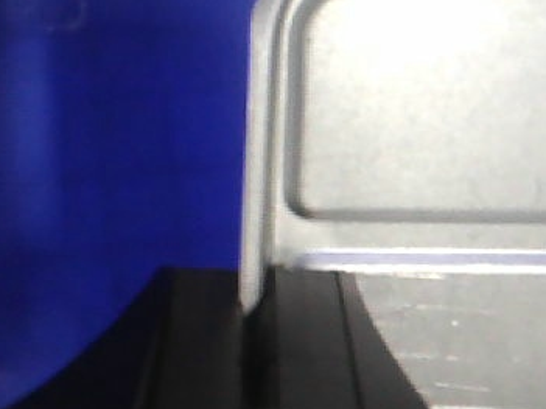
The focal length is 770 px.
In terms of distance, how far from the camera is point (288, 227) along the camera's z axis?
0.129 meters

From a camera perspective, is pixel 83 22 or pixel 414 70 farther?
pixel 83 22

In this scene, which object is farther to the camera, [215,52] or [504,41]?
[215,52]

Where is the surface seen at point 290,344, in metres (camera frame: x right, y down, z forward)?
(0.002, 0.018, 0.099)

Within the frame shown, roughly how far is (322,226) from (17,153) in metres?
0.198

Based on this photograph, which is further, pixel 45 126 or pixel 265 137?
pixel 45 126

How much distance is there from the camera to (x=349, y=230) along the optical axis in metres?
0.132

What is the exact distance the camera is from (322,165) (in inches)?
5.10

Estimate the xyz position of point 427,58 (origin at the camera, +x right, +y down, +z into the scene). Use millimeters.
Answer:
(26, -25, 130)

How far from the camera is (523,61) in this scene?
0.133 meters

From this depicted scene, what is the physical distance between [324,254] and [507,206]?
34 mm

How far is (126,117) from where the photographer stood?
0.306m

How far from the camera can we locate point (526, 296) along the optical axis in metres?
0.142

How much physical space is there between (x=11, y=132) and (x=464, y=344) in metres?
0.212

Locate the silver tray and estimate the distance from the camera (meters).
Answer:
(521, 98), 0.134 meters

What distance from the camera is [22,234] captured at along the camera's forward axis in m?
0.289

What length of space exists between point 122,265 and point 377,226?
0.178 m

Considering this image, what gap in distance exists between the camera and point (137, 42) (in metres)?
0.315
